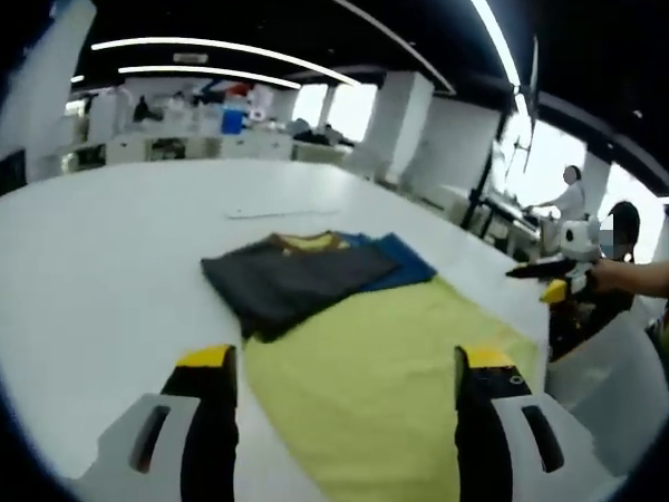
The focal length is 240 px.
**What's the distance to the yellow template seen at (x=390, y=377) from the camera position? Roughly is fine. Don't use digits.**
twenty centimetres

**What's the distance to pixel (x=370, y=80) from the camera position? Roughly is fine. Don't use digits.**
four hundred thirty-five centimetres

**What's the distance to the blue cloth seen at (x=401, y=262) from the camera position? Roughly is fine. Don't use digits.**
forty-one centimetres

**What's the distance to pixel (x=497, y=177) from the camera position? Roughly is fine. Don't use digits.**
ninety-one centimetres

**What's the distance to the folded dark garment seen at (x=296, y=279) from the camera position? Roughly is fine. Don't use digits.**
twenty-nine centimetres

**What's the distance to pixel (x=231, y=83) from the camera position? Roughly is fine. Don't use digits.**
four hundred sixty centimetres

